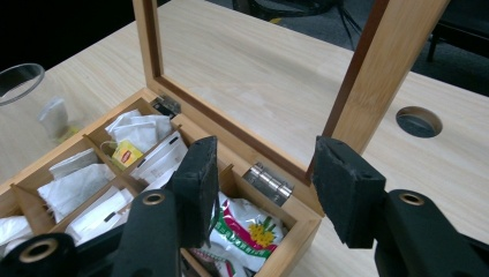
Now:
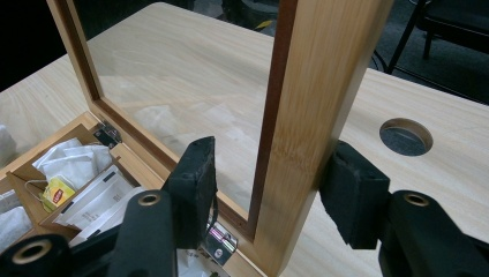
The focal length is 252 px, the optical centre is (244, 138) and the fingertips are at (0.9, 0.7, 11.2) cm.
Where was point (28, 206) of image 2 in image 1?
[107, 161]
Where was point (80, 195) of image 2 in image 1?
[150, 155]
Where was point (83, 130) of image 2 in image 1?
[144, 103]
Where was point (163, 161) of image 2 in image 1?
[224, 125]
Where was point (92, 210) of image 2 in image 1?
[158, 168]
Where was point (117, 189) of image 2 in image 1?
[178, 152]
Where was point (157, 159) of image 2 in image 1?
[219, 125]
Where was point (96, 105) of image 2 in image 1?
[157, 81]
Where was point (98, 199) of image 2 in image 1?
[164, 159]
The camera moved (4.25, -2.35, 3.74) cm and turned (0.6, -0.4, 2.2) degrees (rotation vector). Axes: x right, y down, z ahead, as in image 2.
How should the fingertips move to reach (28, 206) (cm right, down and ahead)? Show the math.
Match in image 1: (107, 161)
Lens distortion: small
Corrected for the turn = (107, 161) rotated by (-0.6, 0.4, -2.2) degrees = (110, 169)
Shift in x = 110 − 28 = 82 px
Pixels from centre = 110 − 244 = -134 px
Depth = (focal length × move right − pixels from centre × move ahead) ÷ shift = (252 × 4.25 − (-134) × 3.74) ÷ 82 = (1071 − (-501.16)) ÷ 82 = 1572.16 ÷ 82 = 19.2 cm
Right of the camera ≈ -16.7 cm
Down from the camera ≈ 5.2 cm
From the fingertips = (right, down, depth) − fingertips = (-16.7, 5.2, 19.2) − (0.9, 0.7, 11.2) = (-17.6, 4.5, 8.0) cm
Would closing now pinch that exact spot? no
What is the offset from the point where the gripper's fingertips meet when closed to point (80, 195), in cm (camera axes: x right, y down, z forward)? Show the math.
Match in image 1: (150, 155)
Lens distortion: small
Corrected for the turn = (150, 155) rotated by (-0.6, 0.4, -2.2) degrees = (153, 161)
Shift in x = 153 − 80 = 73 px
Pixels from centre = 153 − 244 = -91 px
Depth = (focal length × move right − pixels from centre × move ahead) ÷ shift = (252 × 4.25 − (-91) × 3.74) ÷ 73 = (1071 − (-340.34)) ÷ 73 = 1411.34 ÷ 73 = 19.3 cm
Right of the camera ≈ -12.7 cm
Down from the camera ≈ 4.5 cm
From the fingertips = (right, down, depth) − fingertips = (-12.7, 4.5, 19.3) − (0.9, 0.7, 11.2) = (-13.6, 3.8, 8.1) cm
Would closing now pinch that exact spot? no
